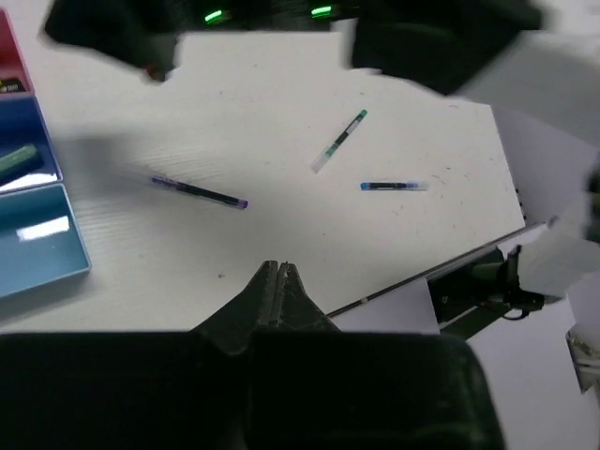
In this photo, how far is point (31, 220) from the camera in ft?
1.10

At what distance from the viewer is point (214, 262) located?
420mm

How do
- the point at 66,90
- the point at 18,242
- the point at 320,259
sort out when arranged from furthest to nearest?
the point at 320,259 → the point at 66,90 → the point at 18,242

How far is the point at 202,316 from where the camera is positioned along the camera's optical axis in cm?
40.5

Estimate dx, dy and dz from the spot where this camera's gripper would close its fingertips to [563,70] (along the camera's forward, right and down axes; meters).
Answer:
(0.034, 0.142, -0.096)

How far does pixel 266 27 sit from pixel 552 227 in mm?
371

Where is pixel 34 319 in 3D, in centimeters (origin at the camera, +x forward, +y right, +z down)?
(33.0, -23.5, 8.2)

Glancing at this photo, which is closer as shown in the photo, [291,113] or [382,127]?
[291,113]

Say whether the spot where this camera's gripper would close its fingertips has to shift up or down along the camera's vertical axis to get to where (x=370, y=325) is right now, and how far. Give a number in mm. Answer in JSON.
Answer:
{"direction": "down", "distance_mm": 118}

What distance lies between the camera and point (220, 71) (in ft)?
1.50

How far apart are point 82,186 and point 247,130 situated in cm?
19.9

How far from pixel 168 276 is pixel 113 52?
0.759 ft

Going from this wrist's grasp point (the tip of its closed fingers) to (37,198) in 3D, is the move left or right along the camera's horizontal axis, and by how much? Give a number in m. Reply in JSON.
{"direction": "left", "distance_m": 0.209}

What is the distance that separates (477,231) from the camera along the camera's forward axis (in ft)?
2.18

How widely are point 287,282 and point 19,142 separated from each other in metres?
0.35

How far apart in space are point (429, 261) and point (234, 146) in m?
0.36

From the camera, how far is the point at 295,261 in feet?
1.55

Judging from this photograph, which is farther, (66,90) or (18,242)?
(66,90)

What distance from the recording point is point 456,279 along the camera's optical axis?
23.77 inches

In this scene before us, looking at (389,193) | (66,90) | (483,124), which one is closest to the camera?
(66,90)

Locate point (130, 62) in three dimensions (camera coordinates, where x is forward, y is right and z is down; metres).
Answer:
(0.226, -0.101, -0.103)

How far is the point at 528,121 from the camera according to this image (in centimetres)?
74.4

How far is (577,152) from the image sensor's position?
2.282 ft

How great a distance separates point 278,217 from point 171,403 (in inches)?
17.18

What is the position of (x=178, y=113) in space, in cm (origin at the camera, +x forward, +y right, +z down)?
(42.4, -13.2, -13.3)

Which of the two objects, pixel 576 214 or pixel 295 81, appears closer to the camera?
pixel 576 214

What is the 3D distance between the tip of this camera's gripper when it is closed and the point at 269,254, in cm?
30.6
